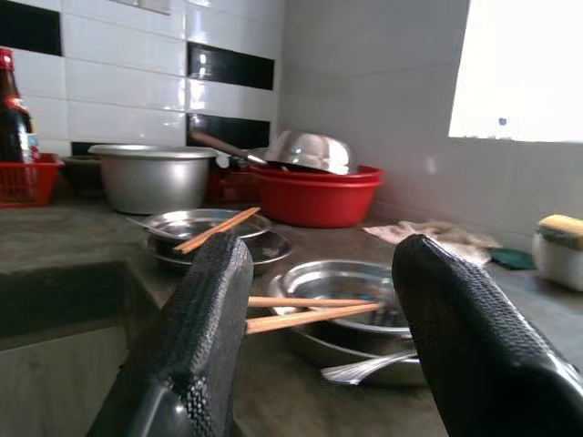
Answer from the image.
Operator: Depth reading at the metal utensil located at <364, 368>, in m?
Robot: approx. 0.227 meters
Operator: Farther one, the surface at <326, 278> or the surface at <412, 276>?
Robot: the surface at <326, 278>
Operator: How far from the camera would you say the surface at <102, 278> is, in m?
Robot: approx. 0.460 meters
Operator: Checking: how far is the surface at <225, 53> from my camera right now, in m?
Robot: approx. 1.055 meters
